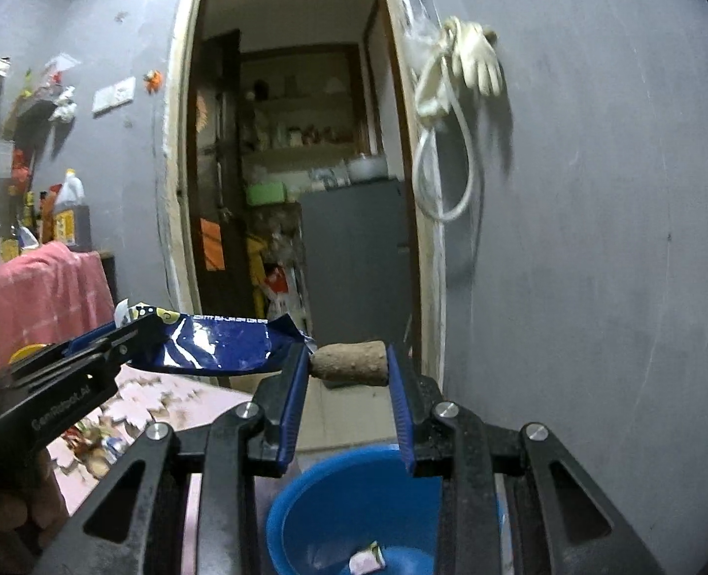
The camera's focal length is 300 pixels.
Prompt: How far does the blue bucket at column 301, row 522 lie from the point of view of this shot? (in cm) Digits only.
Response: 31

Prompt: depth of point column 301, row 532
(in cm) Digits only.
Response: 30

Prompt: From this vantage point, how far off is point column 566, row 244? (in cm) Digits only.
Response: 45

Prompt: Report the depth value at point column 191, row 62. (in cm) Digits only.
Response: 66

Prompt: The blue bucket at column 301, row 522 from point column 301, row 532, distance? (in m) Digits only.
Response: 0.02

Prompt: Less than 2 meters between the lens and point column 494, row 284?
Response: Yes

